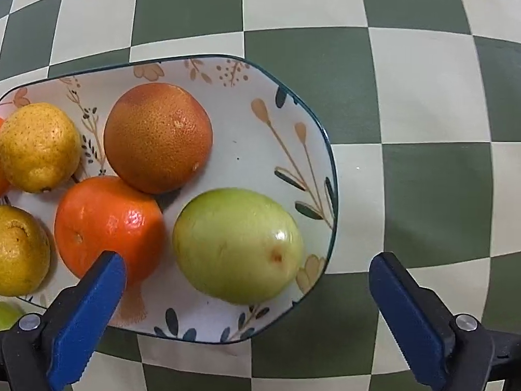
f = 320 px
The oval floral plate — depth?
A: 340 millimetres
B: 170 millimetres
B
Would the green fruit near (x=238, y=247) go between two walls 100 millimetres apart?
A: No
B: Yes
B
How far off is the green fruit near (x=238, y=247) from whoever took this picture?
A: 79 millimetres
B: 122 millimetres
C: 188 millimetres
B
